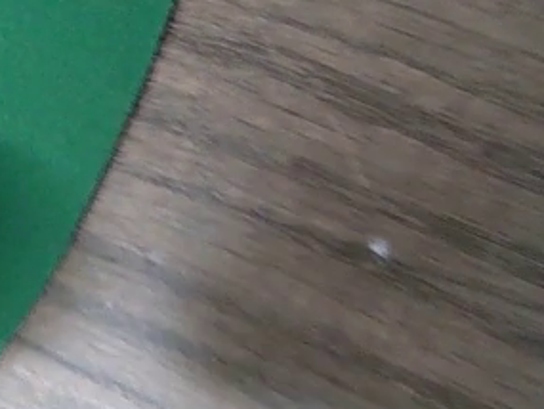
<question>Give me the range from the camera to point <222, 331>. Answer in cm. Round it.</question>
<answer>12</answer>
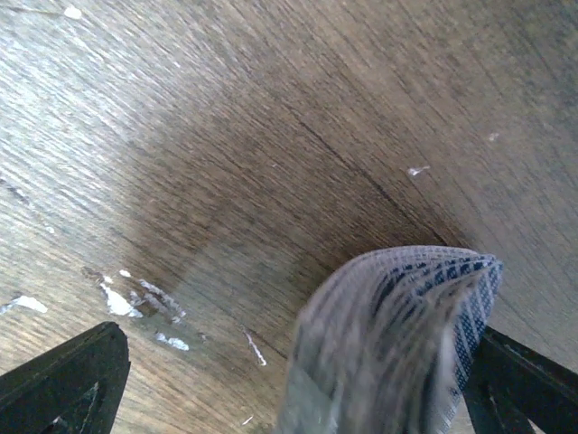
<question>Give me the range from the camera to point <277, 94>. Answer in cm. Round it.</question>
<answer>7</answer>
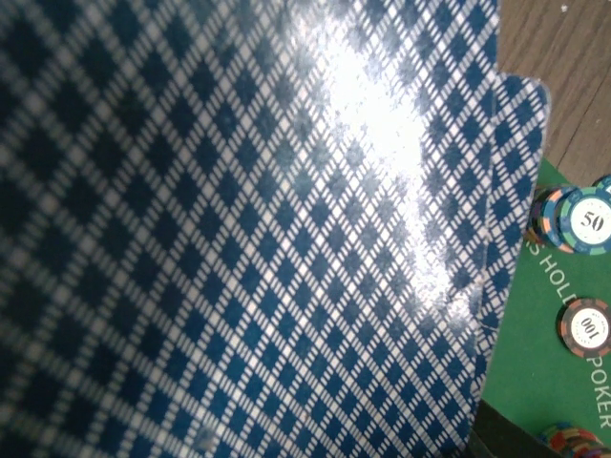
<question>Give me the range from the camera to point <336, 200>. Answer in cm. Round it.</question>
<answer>4</answer>
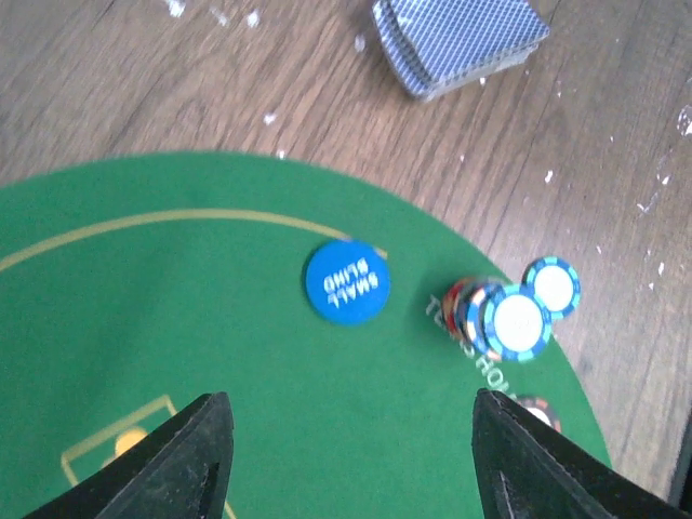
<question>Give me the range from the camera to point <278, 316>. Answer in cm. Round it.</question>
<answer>24</answer>
